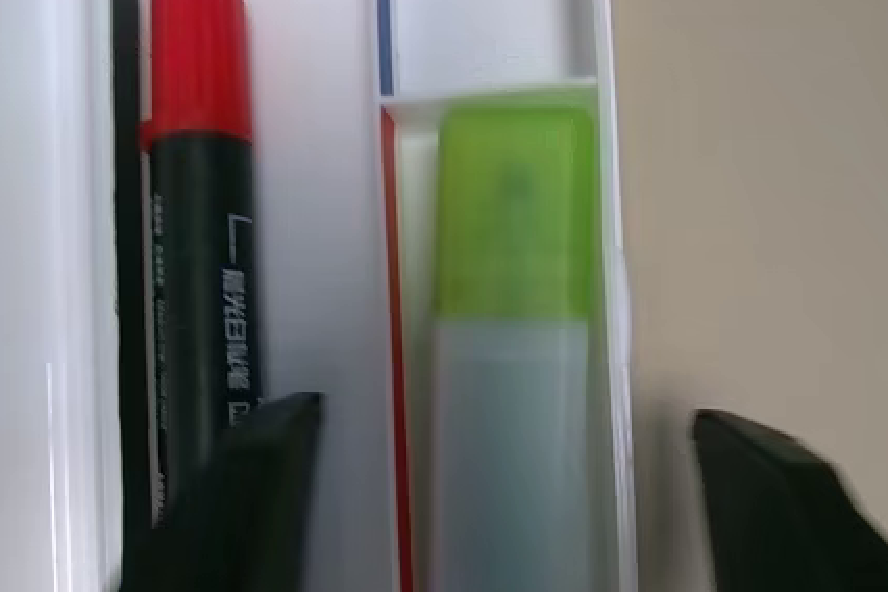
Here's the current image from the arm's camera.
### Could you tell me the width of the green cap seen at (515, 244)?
2.6 cm

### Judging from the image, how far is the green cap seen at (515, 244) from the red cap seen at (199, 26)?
6.9 cm

